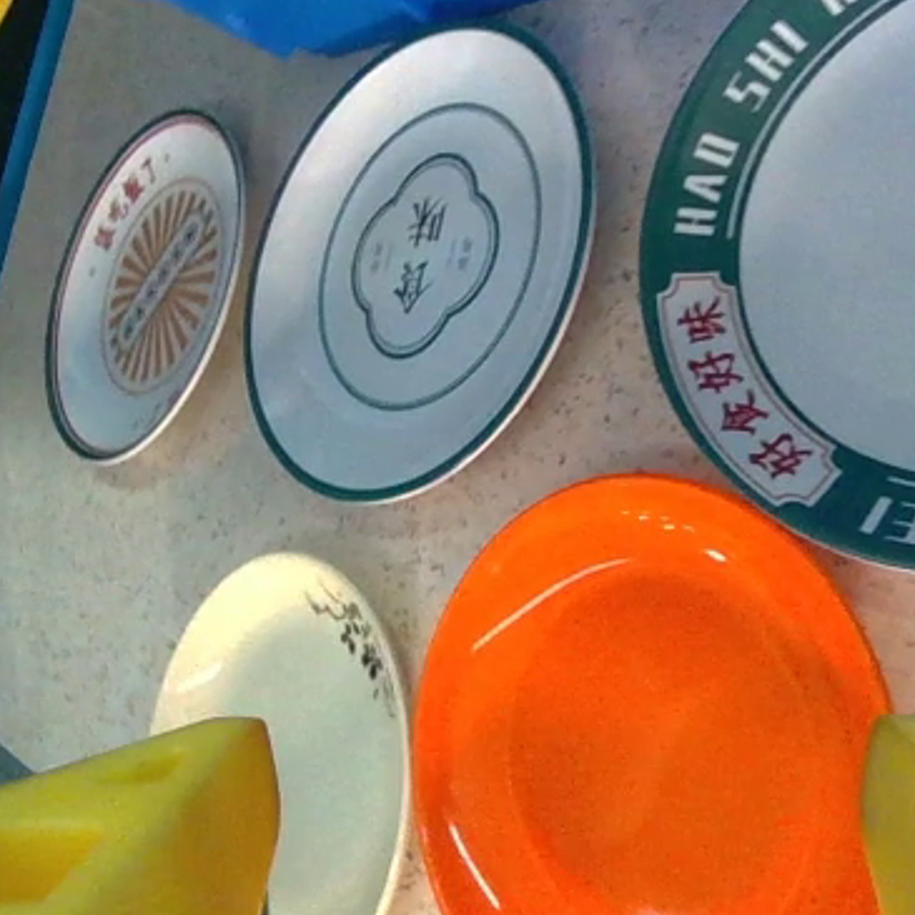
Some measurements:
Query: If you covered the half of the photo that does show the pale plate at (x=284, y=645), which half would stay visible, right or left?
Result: right
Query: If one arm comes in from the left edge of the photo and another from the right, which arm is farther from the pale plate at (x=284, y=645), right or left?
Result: right
